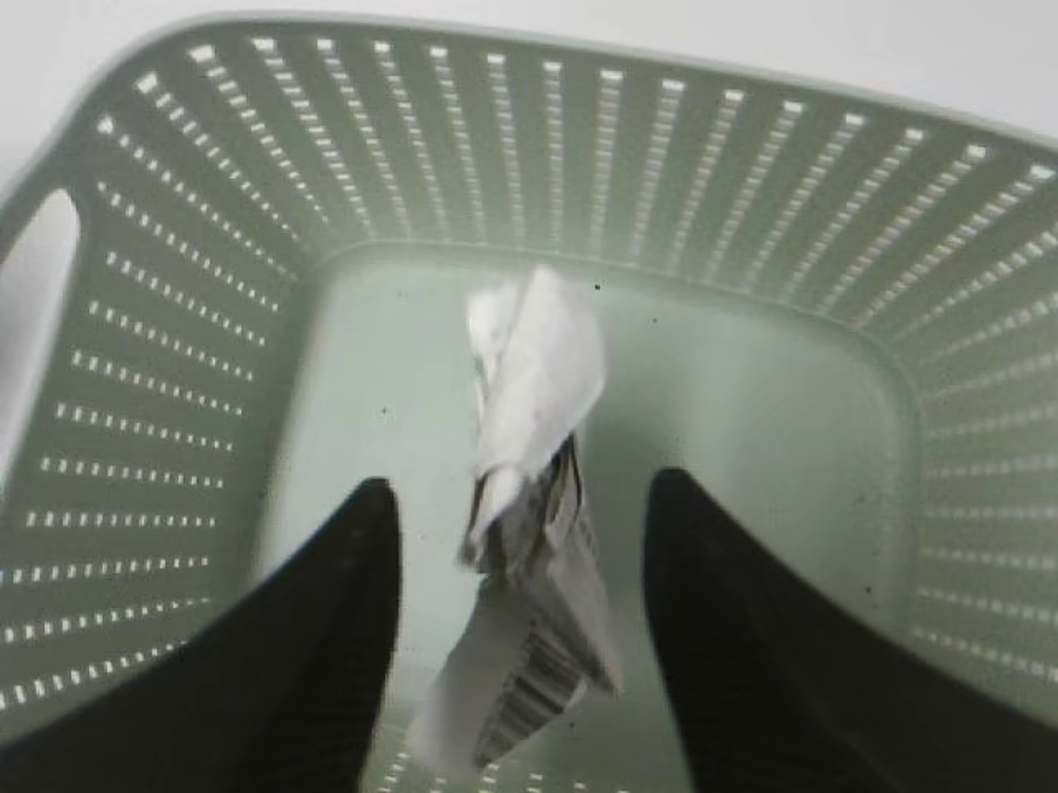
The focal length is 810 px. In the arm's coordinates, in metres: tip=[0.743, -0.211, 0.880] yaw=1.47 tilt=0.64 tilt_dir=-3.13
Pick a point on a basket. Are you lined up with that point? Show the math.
Basket: at (662, 149)
Spot straight below the gripper: (550, 535)
Offset right in the picture ≈ 0.026 m
Offset up in the picture ≈ 0.076 m
Picture right, in the arm's axes = (cos(yaw), sin(yaw)) = (cos(1.47), sin(1.47)) = (0.101, 0.995)
Picture up, in the arm's axes = (-sin(yaw), cos(yaw)) = (-0.995, 0.101)
Move = offset right × picture right + offset up × picture up = 0.026 × (0.101, 0.995) + 0.076 × (-0.995, 0.101) = (-0.073, 0.034) m
Goal = tip + move = (0.743, -0.211) + (-0.073, 0.034) = (0.670, -0.177) m
Length of the move = √((-0.073)² + 0.034²) = 0.081 m
Lined up (within 0.02 m)? 0.081 ≥ 0.02, so no
